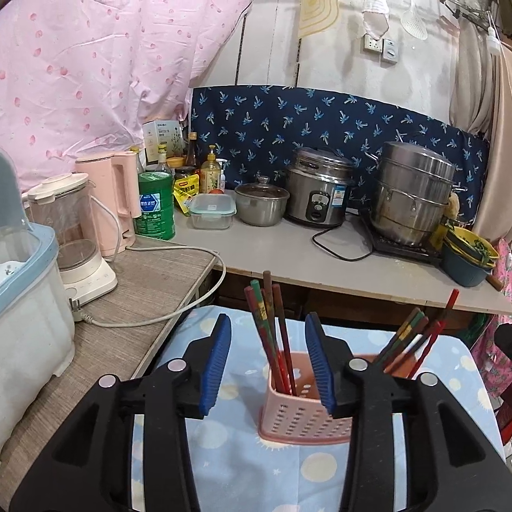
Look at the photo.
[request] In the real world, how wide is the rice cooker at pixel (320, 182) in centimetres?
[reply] 22.3 cm
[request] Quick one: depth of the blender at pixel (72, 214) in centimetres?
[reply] 34.6 cm
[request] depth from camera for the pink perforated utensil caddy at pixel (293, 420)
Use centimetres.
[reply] 23.0 cm
